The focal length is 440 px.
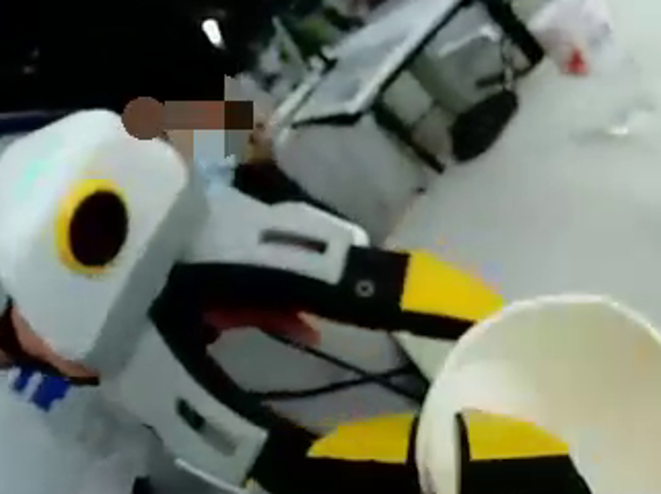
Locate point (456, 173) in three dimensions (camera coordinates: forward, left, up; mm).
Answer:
(456, -135, 79)

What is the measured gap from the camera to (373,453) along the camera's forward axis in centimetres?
8.7

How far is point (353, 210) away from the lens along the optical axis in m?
1.876

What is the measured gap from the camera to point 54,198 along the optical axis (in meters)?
0.098

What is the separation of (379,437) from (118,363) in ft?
0.304

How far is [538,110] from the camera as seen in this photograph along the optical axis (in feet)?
1.315

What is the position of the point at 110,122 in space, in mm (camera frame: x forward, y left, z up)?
(111, 65, 33)

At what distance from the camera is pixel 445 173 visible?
1.563 ft

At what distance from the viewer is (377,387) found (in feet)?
1.008

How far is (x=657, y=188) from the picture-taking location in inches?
8.75

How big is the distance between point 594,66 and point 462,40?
4.046ft

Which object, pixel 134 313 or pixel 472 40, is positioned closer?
pixel 134 313

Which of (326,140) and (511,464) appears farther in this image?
(326,140)

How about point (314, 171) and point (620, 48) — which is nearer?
point (620, 48)

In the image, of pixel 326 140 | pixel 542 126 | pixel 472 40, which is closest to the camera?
pixel 542 126

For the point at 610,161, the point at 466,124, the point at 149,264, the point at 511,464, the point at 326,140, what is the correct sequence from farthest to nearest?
the point at 326,140 > the point at 466,124 > the point at 610,161 > the point at 149,264 > the point at 511,464

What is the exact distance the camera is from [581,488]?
63 mm

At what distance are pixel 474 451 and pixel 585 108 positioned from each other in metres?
0.368

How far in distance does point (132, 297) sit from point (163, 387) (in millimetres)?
31

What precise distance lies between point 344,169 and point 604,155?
1553mm

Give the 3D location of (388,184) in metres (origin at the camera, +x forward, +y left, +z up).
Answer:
(1.864, -0.247, 0.271)

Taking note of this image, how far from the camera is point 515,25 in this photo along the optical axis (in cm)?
56.9

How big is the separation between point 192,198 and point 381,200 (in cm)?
176.9
